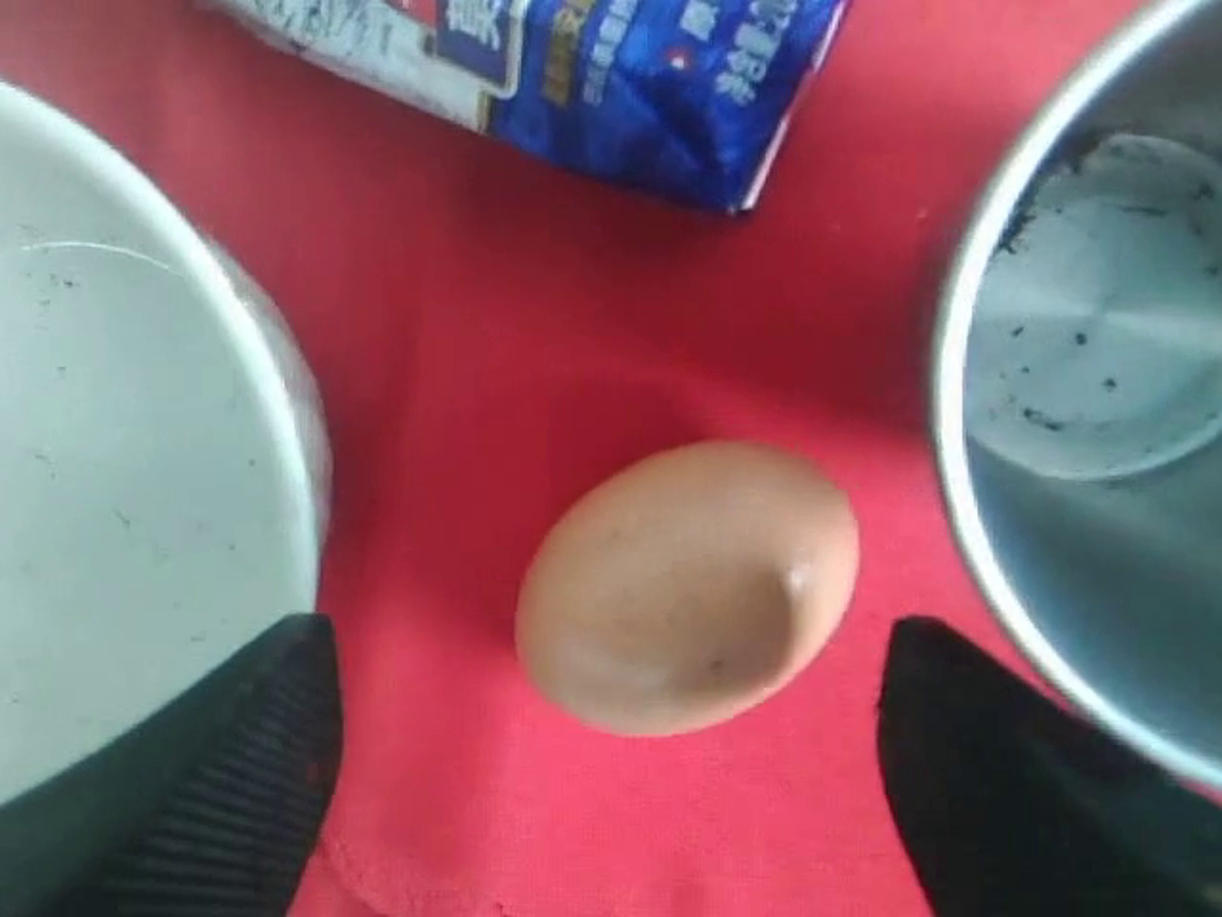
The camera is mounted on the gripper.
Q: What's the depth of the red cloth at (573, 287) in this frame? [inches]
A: Estimated at 6.5 in.
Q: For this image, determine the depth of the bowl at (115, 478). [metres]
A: Its depth is about 0.183 m.
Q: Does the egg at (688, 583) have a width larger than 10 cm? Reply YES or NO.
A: NO
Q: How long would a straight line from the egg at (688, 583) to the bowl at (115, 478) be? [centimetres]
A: Just about 11.7 cm.
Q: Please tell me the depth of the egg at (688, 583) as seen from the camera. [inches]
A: About 5.4 in from the camera.
